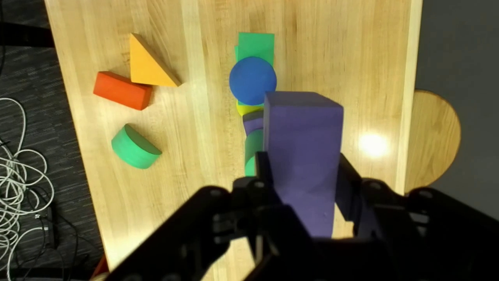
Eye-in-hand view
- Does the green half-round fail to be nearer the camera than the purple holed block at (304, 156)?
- yes
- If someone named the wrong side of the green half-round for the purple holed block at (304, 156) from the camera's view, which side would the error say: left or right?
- left
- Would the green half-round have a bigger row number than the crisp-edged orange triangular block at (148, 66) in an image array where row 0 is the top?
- yes
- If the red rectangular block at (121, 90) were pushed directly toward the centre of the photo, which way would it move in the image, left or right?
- right
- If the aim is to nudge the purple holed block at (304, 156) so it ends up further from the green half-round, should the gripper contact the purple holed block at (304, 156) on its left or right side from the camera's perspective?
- left
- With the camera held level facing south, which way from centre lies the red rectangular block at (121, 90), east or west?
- east
